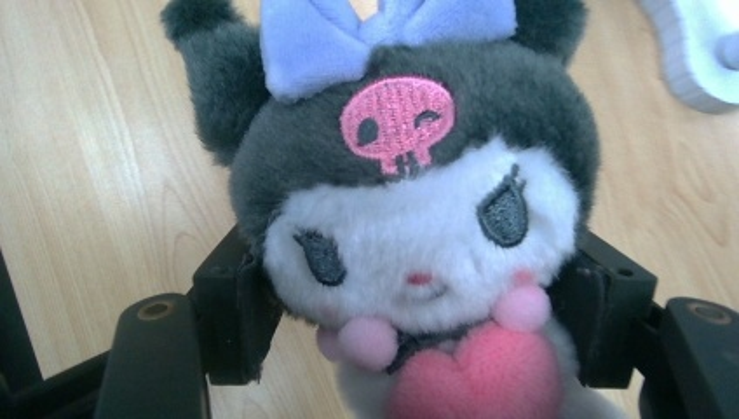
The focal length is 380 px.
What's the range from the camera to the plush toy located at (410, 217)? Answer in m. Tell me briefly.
From the viewpoint of this photo, the plush toy located at (410, 217) is 0.065 m away.

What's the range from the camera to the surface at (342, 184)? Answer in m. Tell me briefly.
From the viewpoint of this photo, the surface at (342, 184) is 0.066 m away.

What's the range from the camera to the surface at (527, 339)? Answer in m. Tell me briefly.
From the viewpoint of this photo, the surface at (527, 339) is 0.069 m away.

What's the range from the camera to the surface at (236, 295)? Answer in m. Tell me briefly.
From the viewpoint of this photo, the surface at (236, 295) is 0.070 m away.

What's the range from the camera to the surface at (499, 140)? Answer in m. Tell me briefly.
From the viewpoint of this photo, the surface at (499, 140) is 0.063 m away.

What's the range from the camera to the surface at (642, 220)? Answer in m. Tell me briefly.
From the viewpoint of this photo, the surface at (642, 220) is 0.212 m away.

